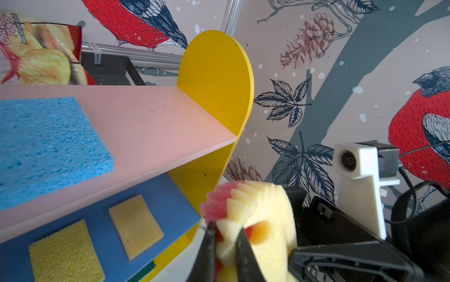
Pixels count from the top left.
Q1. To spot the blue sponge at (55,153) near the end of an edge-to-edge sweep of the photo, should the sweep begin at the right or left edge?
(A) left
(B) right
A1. (B)

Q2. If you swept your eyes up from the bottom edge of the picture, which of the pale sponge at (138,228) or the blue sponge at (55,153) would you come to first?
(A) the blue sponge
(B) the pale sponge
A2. (B)

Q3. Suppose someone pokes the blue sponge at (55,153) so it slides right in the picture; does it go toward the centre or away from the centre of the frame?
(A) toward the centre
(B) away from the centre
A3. (A)

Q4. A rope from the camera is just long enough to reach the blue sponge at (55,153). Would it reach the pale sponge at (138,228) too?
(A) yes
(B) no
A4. (B)

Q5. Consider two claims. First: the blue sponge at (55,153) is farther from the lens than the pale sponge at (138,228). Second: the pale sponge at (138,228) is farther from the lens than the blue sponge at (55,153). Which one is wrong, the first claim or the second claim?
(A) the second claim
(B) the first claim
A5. (B)

